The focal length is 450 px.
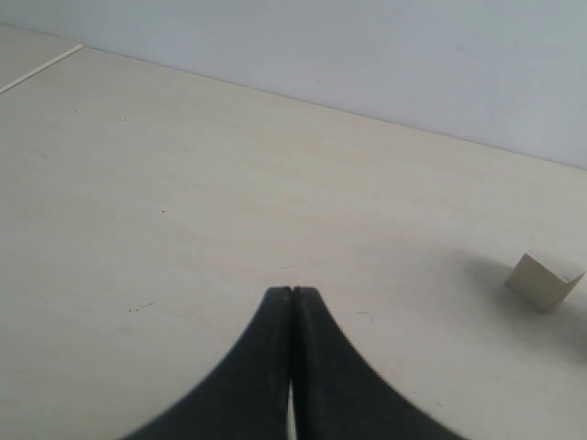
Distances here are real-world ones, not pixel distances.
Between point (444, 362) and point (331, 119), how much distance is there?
1.282 ft

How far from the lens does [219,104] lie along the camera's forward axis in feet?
2.012

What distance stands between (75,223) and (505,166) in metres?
0.535

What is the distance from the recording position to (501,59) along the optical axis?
592 mm

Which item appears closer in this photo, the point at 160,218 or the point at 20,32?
the point at 160,218

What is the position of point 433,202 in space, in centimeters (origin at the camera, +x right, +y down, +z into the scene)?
(16.1, 0.3, 51.4)

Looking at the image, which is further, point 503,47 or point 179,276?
point 503,47

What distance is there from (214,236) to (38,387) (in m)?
0.173

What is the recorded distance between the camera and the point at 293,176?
0.505 m

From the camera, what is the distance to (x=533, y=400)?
326mm

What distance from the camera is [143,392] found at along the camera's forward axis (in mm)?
278

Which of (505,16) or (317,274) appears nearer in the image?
(317,274)

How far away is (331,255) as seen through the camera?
0.410 meters

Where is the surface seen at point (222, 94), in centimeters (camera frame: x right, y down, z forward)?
(-9.9, -14.9, 64.2)

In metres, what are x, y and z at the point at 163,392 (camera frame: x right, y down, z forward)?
(-0.079, 0.119, 0.281)

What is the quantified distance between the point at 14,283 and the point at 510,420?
35.7 cm

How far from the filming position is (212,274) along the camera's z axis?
36.5cm

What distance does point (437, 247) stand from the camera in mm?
447

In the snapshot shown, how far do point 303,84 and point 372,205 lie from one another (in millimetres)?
257

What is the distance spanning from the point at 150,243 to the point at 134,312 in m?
0.073

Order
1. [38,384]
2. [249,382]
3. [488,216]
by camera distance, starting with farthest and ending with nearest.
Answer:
1. [488,216]
2. [38,384]
3. [249,382]

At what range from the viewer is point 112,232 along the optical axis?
382 millimetres

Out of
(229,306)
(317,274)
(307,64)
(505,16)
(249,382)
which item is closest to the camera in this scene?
(249,382)
